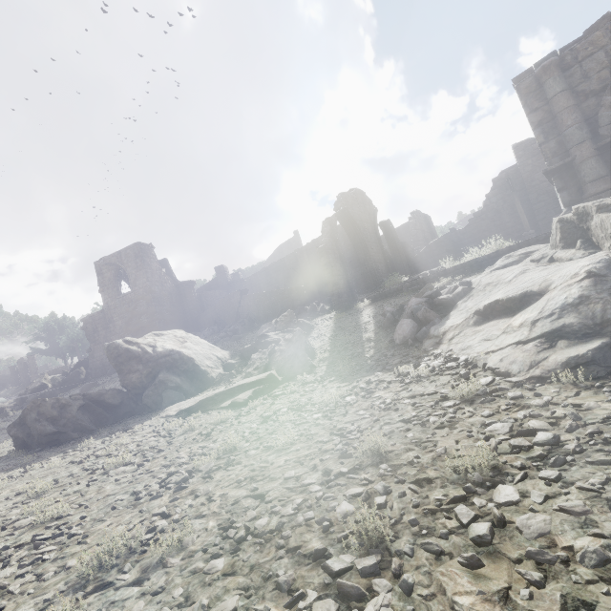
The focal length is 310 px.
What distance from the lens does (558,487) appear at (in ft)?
6.66

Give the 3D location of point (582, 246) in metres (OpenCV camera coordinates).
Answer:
(6.01, -1.27, 6.62)

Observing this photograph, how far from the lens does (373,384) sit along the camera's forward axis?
6180 mm

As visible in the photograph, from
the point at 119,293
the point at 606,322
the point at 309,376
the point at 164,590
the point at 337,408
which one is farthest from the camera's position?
the point at 119,293

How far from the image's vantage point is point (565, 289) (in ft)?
14.3

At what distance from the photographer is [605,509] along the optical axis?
1765 mm

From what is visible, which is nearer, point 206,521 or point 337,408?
point 206,521

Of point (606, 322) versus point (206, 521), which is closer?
point (206, 521)

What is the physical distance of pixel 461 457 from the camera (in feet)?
8.89

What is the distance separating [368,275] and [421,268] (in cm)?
711

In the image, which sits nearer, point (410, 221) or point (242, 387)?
point (242, 387)

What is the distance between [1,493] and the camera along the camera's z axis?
20.1 ft

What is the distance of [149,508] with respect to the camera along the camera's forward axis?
11.9ft

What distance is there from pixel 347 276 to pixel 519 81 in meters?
10.6

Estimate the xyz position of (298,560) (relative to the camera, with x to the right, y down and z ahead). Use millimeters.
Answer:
(-48, 1718, 2055)

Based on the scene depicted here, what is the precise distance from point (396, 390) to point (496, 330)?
2.15m

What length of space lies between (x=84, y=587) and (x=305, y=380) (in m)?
7.06

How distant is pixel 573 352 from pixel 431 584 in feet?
11.1

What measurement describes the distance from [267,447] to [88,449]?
23.6 ft

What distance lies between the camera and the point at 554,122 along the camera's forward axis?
10.8 m

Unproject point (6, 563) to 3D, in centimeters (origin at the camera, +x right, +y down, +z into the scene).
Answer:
(-306, 264, 313)

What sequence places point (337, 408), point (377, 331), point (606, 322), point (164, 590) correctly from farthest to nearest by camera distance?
point (377, 331) → point (337, 408) → point (606, 322) → point (164, 590)

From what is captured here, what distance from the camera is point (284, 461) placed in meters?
3.82
